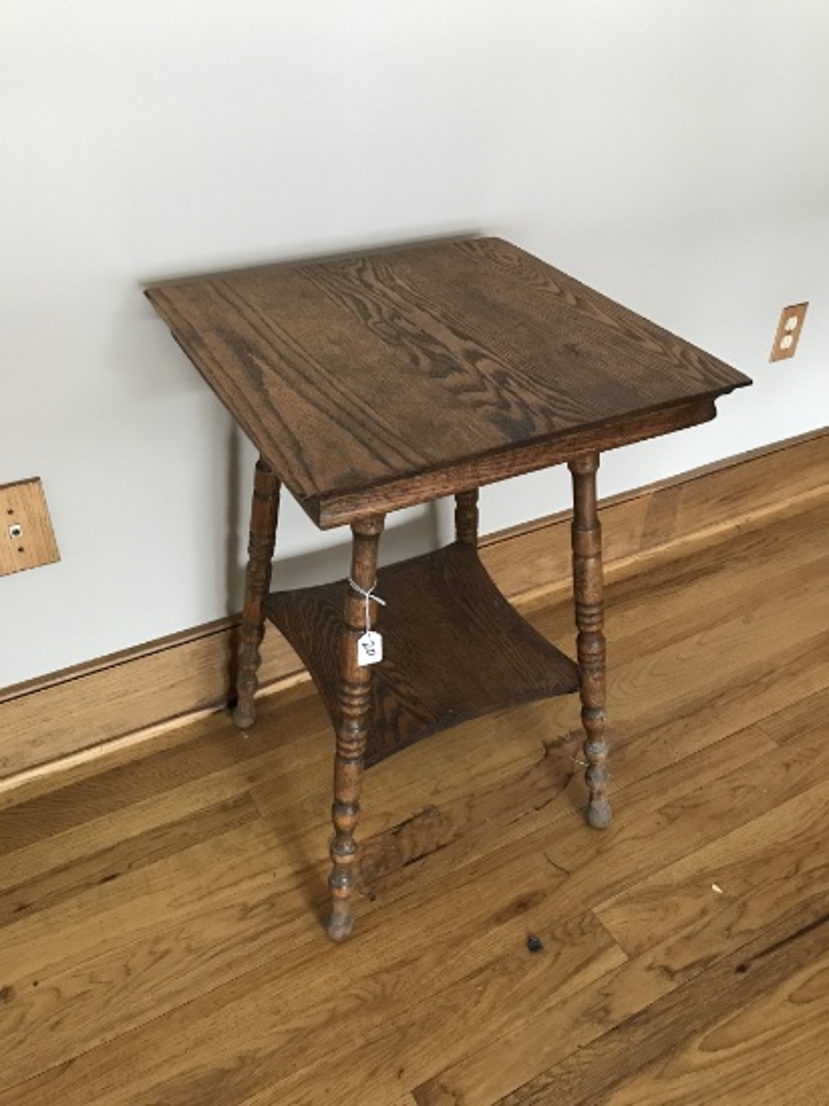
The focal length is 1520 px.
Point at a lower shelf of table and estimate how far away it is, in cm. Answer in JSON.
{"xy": [427, 646], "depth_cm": 223.0}
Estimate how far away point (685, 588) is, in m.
2.855
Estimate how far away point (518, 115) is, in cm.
219.5
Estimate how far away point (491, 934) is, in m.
2.136
